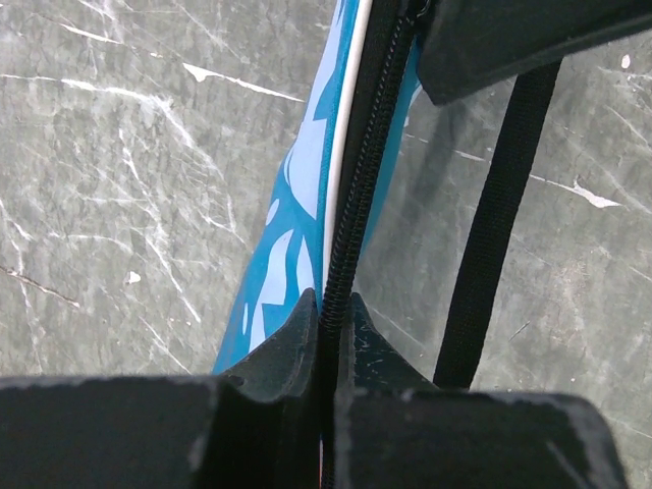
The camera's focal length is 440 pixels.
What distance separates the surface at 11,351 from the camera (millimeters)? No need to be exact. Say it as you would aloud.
four hundred thirty-five millimetres
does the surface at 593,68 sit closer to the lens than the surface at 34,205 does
yes
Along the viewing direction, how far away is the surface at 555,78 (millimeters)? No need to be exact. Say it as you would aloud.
two hundred seventy-four millimetres
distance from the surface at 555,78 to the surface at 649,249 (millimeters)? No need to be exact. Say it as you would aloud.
one hundred twenty-eight millimetres
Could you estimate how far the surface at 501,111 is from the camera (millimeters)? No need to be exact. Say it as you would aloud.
two hundred eighty-seven millimetres
